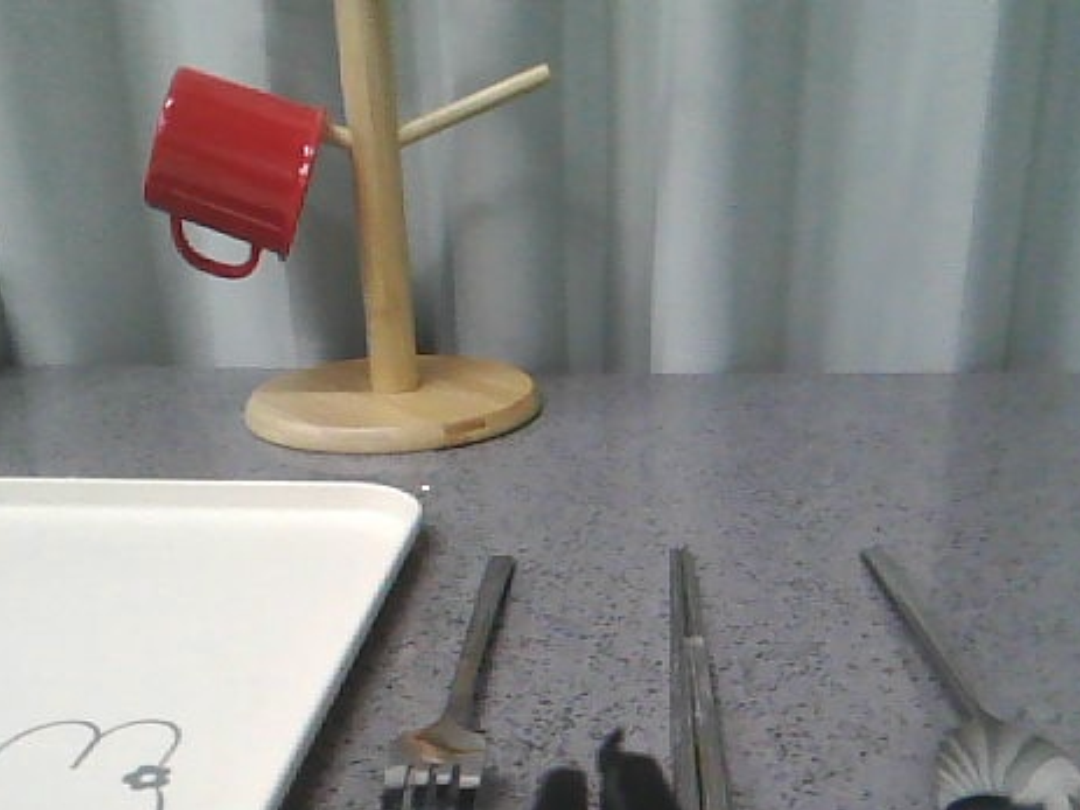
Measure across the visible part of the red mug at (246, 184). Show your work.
True span ≈ 6.7 cm
Endpoints: (150, 155), (302, 201)
Span in the image = √((302 − 150)² + (201 − 155)²) = 159 px
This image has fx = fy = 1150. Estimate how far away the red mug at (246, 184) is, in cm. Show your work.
Distance = focal length × true span / span in the image = 1150 × 6.7 / 159 = 48.5 cm
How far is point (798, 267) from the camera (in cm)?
65.0
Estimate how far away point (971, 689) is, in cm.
33.1
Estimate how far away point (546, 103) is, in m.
0.61
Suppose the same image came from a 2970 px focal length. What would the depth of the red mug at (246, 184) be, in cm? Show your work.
Distance = focal length × true span / span in the image = 2970 × 6.7 / 159 = 125.2 cm
